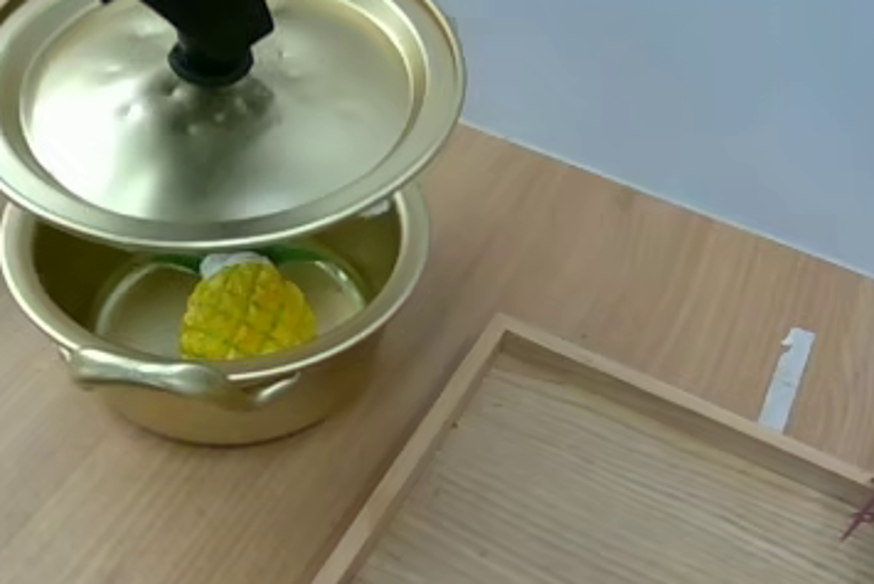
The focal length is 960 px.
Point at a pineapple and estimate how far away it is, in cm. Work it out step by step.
Pixel: (240, 309)
Edges: (185, 306), (311, 306)
Size in pixels = 311 - 185 = 126 px
Real size ~ 4.9 cm
Distance from the camera = focal length * real size / size in pixels = 960 * 4.9 / 126 = 37.3 cm
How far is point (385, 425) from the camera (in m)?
0.415
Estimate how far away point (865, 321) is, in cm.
48.0
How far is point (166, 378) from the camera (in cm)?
30.5
